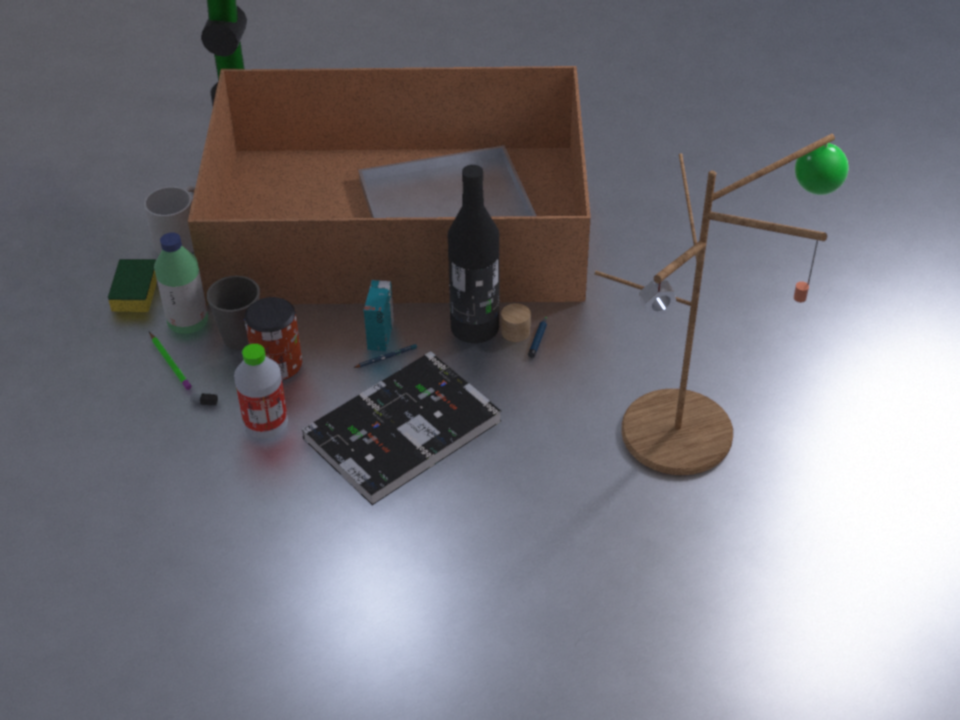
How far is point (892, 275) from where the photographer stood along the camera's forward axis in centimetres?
225.7

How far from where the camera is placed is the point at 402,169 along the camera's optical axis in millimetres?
2437

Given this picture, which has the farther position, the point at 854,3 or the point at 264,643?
the point at 854,3

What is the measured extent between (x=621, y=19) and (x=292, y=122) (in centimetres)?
74.3

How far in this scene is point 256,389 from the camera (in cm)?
195.2

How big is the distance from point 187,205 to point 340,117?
0.342 meters

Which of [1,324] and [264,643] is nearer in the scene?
[264,643]

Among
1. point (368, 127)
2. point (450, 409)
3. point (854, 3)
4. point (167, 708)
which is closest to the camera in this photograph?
point (167, 708)

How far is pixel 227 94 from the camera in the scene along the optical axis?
2.411 m

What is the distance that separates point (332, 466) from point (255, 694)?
37.1cm

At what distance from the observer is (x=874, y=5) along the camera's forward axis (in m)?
2.822

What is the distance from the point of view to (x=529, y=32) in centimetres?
276.4

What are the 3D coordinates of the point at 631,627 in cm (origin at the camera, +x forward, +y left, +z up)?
(179.3, -19.3, -34.0)

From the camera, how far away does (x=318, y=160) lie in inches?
97.49

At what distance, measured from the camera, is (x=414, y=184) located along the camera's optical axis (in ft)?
7.945

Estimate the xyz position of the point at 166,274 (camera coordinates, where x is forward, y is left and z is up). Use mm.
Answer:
(2095, 466, 127)

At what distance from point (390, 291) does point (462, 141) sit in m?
0.460
